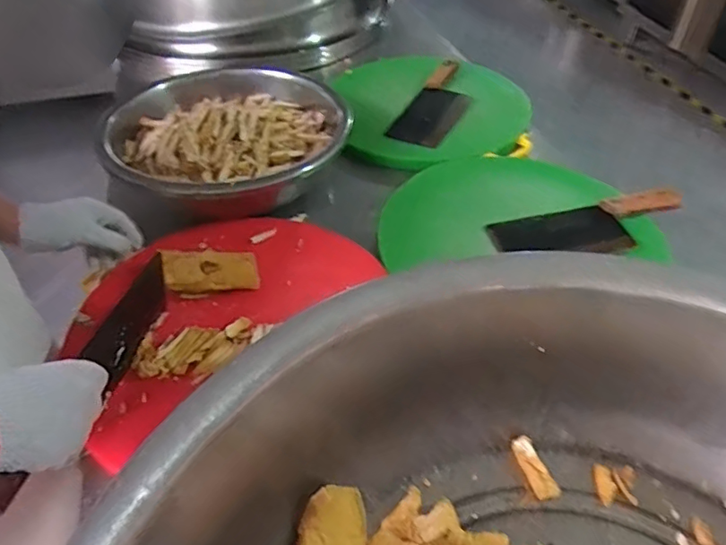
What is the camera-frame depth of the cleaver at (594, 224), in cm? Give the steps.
Edge pixels: (493, 245), (681, 204)
Physical size parallel to the image plane ≈ 28.5 cm
Apparent size = sqrt((681 - 493)^2 + (245 - 204)^2) = 192 px
Focal length ≈ 540 px
Depth = focal length * physical size / apparent size = 540 * 28.5 / 192 = 80.2 cm
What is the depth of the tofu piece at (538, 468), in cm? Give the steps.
Edge pixels: (516, 437), (552, 499)
Physical size parallel to the image plane ≈ 7.2 cm
Apparent size = sqrt((552 - 516)^2 + (499 - 437)^2) = 72 px
Depth = focal length * physical size / apparent size = 540 * 7.2 / 72 = 54.0 cm
